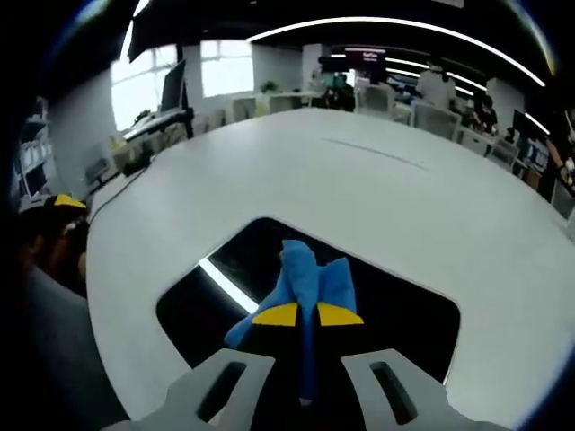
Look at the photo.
> Which one is farther, camera-wise: the spot at pixel (331,139) or the spot at pixel (145,210)?
spot at pixel (331,139)
> Does the gap between the lens and the spot at pixel (158,157) exceed 43 inches? Yes or no?
No.
> At what distance from the camera does the spot at pixel (240,272) appear, in inches? No need to be exact. Just the number.
6
> Estimate depth: the spot at pixel (295,244). (Unit: inches) No need to be exact. Just the number.
5
> Length of the straight line joining the spot at pixel (158,157) and the spot at pixel (358,306), in inches? No need to be exact. Just the number.
25
> How far off is the spot at pixel (358,306) from whoever took this picture, in inches? No need to be exact. Just the number.
5
> What's the depth to the spot at pixel (414,76), in inches? No need to be exact. Just the number.
137
> Can you estimate how far the spot at pixel (331,139) is from the spot at pixel (414,76), in inches? No need to be exact. Just the number.
234
